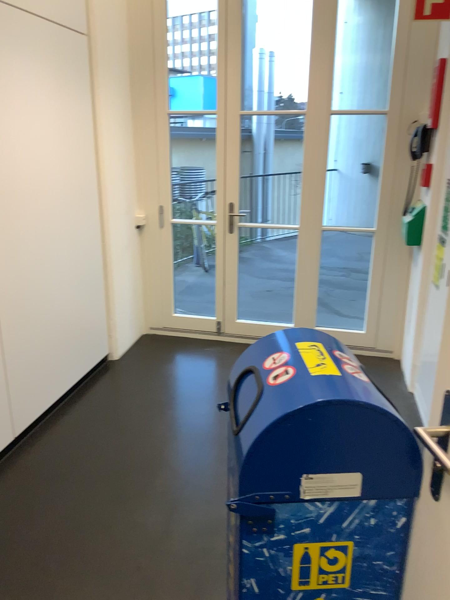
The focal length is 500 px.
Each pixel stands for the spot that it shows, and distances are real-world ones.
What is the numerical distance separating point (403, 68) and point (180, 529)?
2.97 m

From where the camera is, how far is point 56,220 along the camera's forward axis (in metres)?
2.81

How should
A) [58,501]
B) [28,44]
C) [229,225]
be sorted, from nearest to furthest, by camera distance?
[58,501] → [28,44] → [229,225]

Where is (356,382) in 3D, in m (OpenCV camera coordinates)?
(0.27, 0.18, 1.02)

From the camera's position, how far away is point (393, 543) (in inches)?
41.9

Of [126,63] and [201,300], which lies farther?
[201,300]

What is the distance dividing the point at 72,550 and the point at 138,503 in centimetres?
34

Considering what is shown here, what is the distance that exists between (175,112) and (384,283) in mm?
2004

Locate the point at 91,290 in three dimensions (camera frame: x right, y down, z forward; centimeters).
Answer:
(-88, -2, 331)

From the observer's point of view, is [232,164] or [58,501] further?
[232,164]

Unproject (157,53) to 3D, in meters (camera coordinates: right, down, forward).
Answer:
(-0.47, -1.70, 3.53)

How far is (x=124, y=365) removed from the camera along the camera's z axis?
3.54 meters

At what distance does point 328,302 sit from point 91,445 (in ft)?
8.63

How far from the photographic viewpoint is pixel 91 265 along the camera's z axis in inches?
129

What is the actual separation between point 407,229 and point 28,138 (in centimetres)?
240

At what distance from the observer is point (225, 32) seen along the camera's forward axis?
3.37m

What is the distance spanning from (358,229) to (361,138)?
623mm

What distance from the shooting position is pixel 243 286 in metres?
4.60

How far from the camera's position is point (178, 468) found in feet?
8.00

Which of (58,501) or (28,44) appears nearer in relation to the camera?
(58,501)

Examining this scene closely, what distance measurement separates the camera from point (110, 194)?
3387mm

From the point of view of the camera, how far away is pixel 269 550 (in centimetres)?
106

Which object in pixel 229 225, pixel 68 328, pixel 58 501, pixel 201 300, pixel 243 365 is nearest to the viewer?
pixel 243 365
